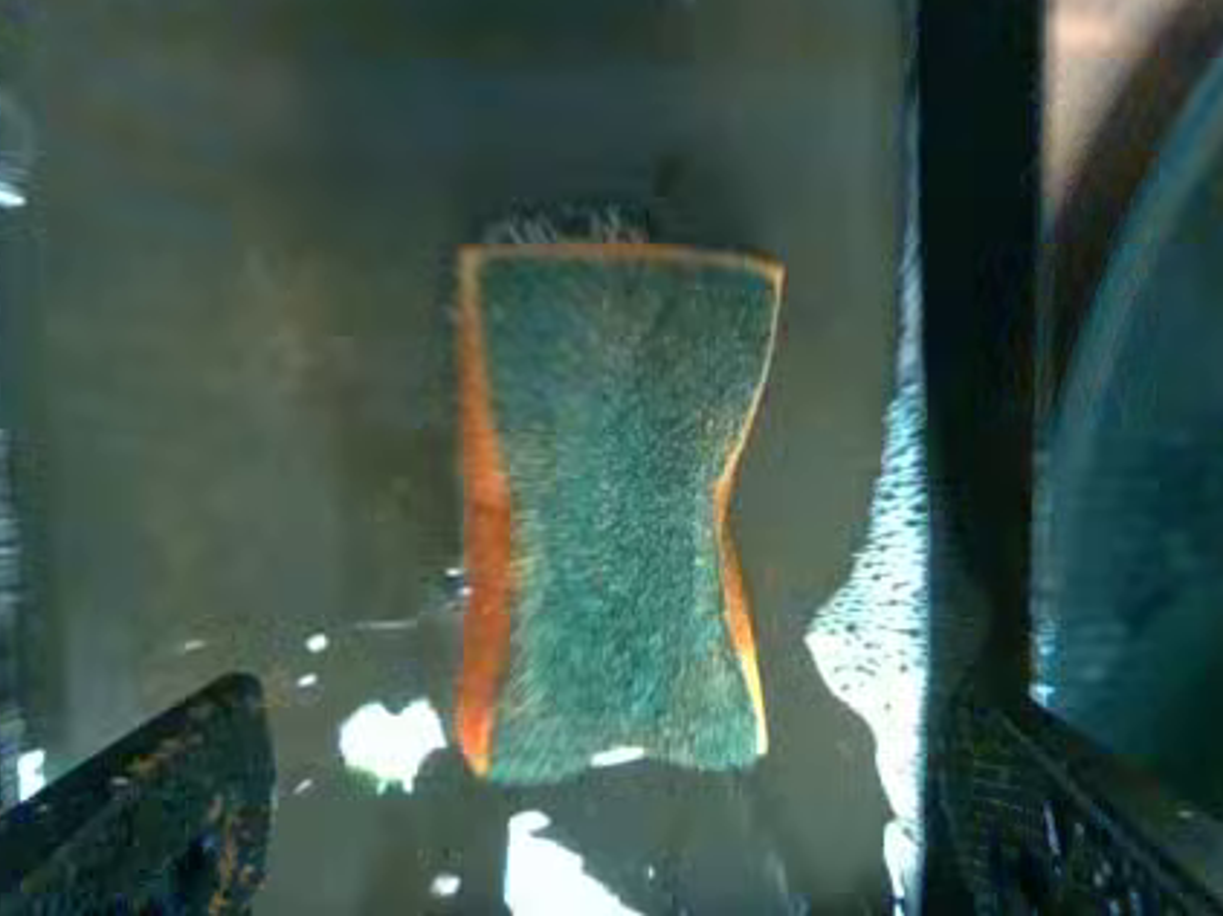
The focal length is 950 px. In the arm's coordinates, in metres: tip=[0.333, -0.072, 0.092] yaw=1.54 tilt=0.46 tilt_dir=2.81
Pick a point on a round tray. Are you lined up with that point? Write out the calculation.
Round tray: at (1209, 453)
Where the gripper would land: (549, 590)
Offset right in the picture ≈ 0.142 m
Offset up in the picture ≈ 0.020 m
Picture right, in the arm's axes = (cos(yaw), sin(yaw)) = (cos(1.54), sin(1.54)) = (0.031, 1.000)
Picture up, in the arm's axes = (-sin(yaw), cos(yaw)) = (-1.000, 0.031)
Move = offset right * picture right + offset up * picture up = 0.142 * (0.031, 1.000) + 0.020 * (-1.000, 0.031) = (-0.016, 0.143) m
New position = tip + move = (0.333, -0.072) + (-0.016, 0.143) = (0.317, 0.071) m
Distance to move = sqrt((-0.016)^2 + 0.143^2) = 0.144 m
Lined up (within 0.02 m)? 0.144 >= 0.02, so no
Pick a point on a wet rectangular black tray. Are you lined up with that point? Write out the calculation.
Wet rectangular black tray: at (256, 308)
Where the gripper would land: (549, 590)
Offset right in the picture ≈ -0.052 m
Offset up in the picture ≈ 0.046 m
Picture right, in the arm's axes = (cos(yaw), sin(yaw)) = (cos(1.54), sin(1.54)) = (0.031, 1.000)
Picture up, in the arm's axes = (-sin(yaw), cos(yaw)) = (-1.000, 0.031)
Move = offset right * picture right + offset up * picture up = -0.052 * (0.031, 1.000) + 0.046 * (-1.000, 0.031) = (-0.048, -0.051) m
New position = tip + move = (0.333, -0.072) + (-0.048, -0.051) = (0.285, -0.123) m
Distance to move = sqrt((-0.048)^2 + (-0.051)^2) = 0.070 m
Lined up (within 0.02 m)? 0.070 >= 0.02, so no
